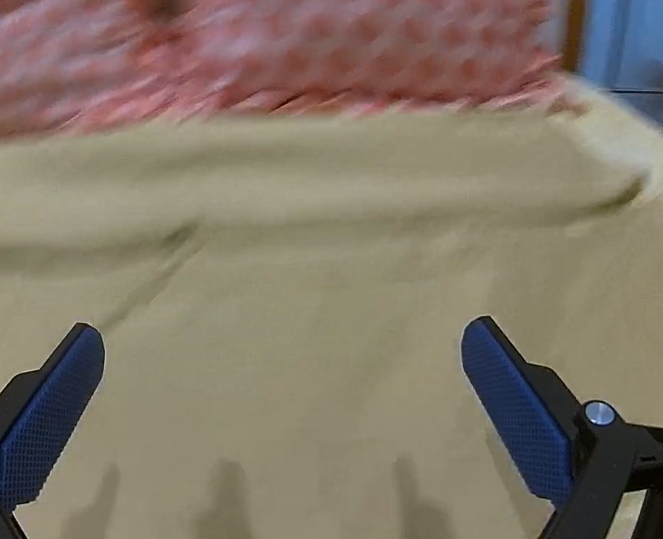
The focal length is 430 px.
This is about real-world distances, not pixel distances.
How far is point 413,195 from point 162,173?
16.2 cm

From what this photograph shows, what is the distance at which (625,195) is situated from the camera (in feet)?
0.87

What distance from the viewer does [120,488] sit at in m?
0.12

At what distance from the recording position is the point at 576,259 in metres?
0.21

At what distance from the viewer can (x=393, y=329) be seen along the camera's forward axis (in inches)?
7.14

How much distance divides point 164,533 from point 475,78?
1.386 ft

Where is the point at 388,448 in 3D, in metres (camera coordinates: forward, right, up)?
(0.139, 0.020, -0.062)

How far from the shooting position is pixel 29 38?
0.31 m

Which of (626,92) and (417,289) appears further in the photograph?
(626,92)

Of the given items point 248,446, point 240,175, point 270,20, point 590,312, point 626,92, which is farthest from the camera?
point 626,92

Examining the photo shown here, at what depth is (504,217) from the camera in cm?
24.3

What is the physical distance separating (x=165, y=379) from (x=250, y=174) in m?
0.16

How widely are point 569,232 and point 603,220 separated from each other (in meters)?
0.04

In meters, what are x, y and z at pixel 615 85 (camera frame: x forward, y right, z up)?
(1.072, 0.935, 0.537)

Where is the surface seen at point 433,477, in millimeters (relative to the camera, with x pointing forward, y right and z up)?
(129, 35, -70)

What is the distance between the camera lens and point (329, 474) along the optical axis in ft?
0.43

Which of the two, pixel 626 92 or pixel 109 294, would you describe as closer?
pixel 109 294

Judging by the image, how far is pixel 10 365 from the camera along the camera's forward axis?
0.15 m

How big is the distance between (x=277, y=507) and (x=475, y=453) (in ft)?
0.22

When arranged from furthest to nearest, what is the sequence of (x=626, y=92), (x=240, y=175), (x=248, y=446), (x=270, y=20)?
1. (x=626, y=92)
2. (x=270, y=20)
3. (x=240, y=175)
4. (x=248, y=446)

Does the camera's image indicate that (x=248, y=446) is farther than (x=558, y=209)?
No

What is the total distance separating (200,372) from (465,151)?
0.25m

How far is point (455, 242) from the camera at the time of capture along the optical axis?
22.5 centimetres
